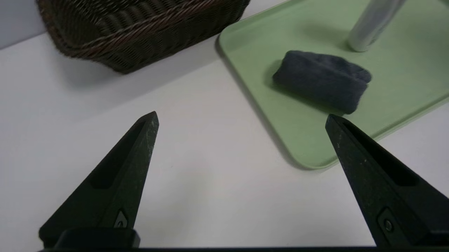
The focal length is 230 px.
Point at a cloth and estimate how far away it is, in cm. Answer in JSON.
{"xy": [321, 79], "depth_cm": 29.0}
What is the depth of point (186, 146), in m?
0.317
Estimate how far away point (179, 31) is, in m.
0.324
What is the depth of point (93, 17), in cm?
39.6
